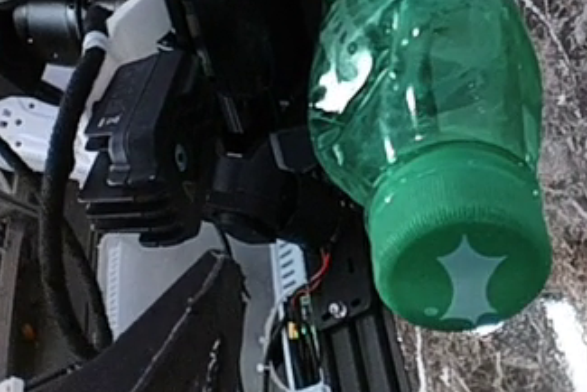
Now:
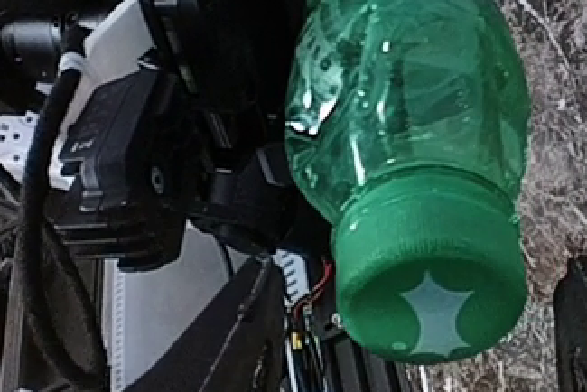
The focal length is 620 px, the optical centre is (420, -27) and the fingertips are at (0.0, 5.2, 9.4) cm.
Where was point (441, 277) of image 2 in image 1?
[477, 242]
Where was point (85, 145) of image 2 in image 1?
[112, 121]
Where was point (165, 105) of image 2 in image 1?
[189, 85]
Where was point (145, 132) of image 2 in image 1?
[171, 110]
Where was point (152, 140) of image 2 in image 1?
[176, 118]
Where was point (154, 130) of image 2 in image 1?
[178, 109]
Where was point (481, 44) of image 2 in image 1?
[505, 31]
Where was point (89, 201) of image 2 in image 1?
[116, 175]
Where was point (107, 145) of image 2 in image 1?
[135, 121]
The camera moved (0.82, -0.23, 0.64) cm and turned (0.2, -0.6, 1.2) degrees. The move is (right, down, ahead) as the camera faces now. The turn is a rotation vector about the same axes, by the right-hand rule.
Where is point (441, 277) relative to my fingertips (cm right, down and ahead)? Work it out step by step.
Match in image 1: (477, 242)
Lens distortion: too large to triangulate
Depth by eye ≈ 8.0 cm
Right of the camera ≈ 0.3 cm
Down from the camera ≈ 4.3 cm
Offset = (right, down, depth) − fingertips = (0.3, 4.3, 8.0) − (0.0, 5.2, 9.4) = (0.3, -0.9, -1.4) cm
If I closed now, would that point be between the fingertips? maybe
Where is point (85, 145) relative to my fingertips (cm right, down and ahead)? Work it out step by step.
Match in image 1: (112, 121)
Lens distortion: too large to triangulate
Depth by eye ≈ 12.9 cm
Right of the camera ≈ -8.0 cm
Down from the camera ≈ 4.1 cm
Offset = (right, down, depth) − fingertips = (-8.0, 4.1, 12.9) − (0.0, 5.2, 9.4) = (-8.0, -1.1, 3.5) cm
If I closed now, would that point be between the fingertips? no
